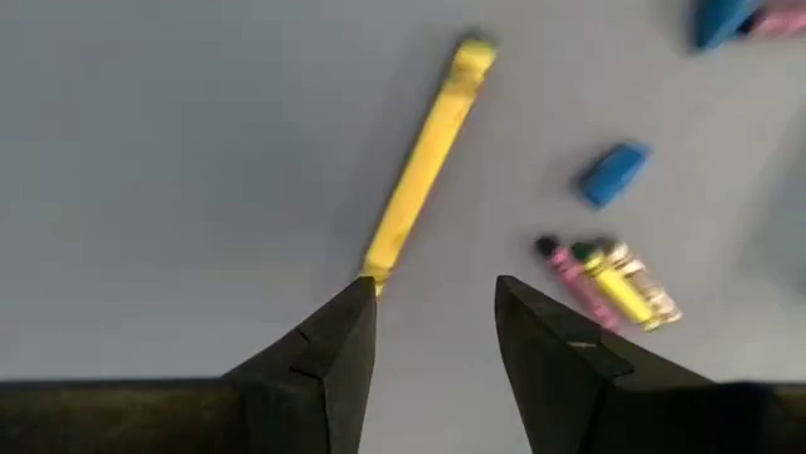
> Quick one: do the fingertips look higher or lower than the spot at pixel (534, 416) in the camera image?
higher
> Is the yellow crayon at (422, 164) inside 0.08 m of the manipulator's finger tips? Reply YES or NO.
YES
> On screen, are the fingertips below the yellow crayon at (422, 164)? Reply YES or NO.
YES
